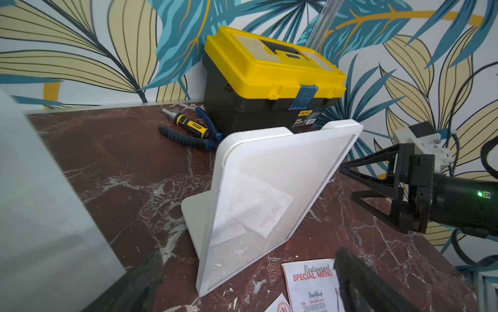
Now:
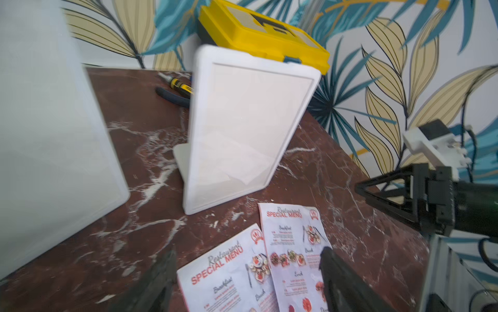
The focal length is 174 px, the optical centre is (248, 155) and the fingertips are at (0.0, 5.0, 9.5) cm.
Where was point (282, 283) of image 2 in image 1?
out of view
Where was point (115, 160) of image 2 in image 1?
[107, 246]
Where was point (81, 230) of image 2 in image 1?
out of view
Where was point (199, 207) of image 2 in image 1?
[216, 283]
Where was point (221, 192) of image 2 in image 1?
[240, 258]
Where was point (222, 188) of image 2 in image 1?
[241, 252]
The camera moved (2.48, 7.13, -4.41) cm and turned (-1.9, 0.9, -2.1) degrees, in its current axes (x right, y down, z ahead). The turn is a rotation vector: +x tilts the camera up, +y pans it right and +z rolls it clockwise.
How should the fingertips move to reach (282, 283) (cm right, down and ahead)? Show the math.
In image 1: out of view, so can't triangulate
Depth by eye ≈ 26.5 cm
Right of the camera ≈ 5.1 cm
Down from the camera ≈ 18.2 cm
Offset = (right, down, depth) − fingertips = (5.1, 18.2, 26.5) − (0.0, 5.0, 9.5) = (5.1, 13.2, 17.0) cm
Between the fingers? no
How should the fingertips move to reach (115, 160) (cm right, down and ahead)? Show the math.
In image 1: (107, 246)
Lens distortion: small
Corrected for the turn = (107, 246) rotated by (1.9, -0.9, 2.1) degrees = (102, 235)
Parallax in y = 235 − 160 = 75 px
Pixels from centre = 235 − 155 = 80 px
Depth = (focal length × move down − pixels from centre × move ahead) / parallax = (174 × 7.13 − 80 × (-4.41)) / 75 = (1240.62 − (-352.8)) / 75 = 1593.42 / 75 = 21.2 cm
Right of the camera = (x − centre x) × depth / focal length = (115 − 248) × 21.2 / 174 = -16.2 cm
Down from the camera = (y − centre y) × depth / focal length = (160 − 155) × 21.2 / 174 = 0.6 cm
Offset = (right, down, depth) − fingertips = (-16.2, 0.6, 21.2) − (0.0, 5.0, 9.5) = (-16.2, -4.4, 11.7) cm
Between the fingers? no
